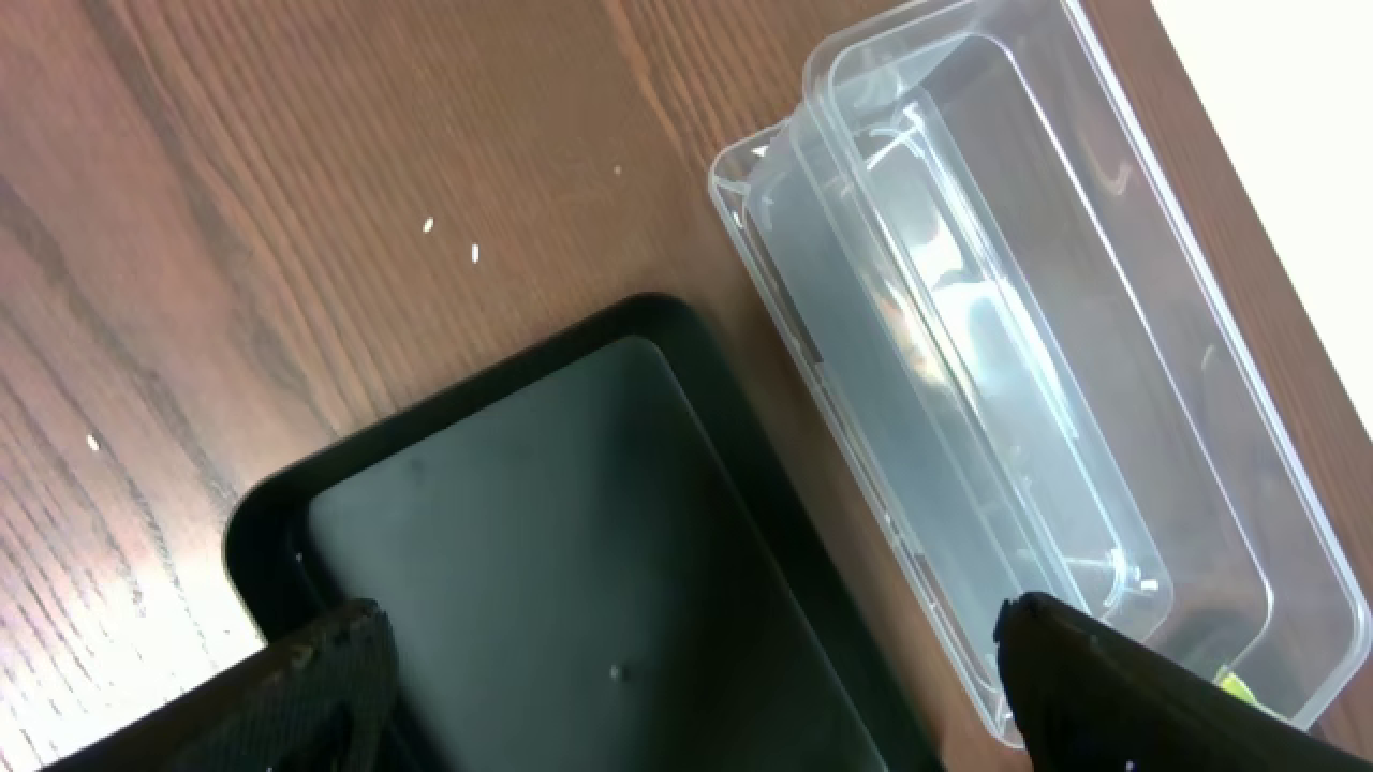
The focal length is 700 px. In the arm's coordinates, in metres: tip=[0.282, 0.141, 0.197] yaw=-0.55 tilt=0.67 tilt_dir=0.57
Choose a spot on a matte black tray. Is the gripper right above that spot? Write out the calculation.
Matte black tray: at (560, 515)
Spot straight below the gripper: (524, 531)
Offset right in the image ~ 0.015 m
Offset up in the image ~ 0.006 m
Image right, in the arm's axes = (cos(yaw), sin(yaw)) = (cos(-0.55), sin(-0.55)) = (0.853, -0.523)
Image up, in the arm's axes = (-sin(yaw), cos(yaw)) = (0.523, 0.853)
Move = offset right * image right + offset up * image up = 0.015 * (0.853, -0.523) + 0.006 * (0.523, 0.853) = (0.016, -0.003) m
Target = tip + move = (0.282, 0.141) + (0.016, -0.003) = (0.298, 0.138) m
Length of the move = sqrt(0.016**2 + (-0.003)**2) = 0.016 m
Lined up (within 0.02 m)? 0.016 < 0.02, so yes
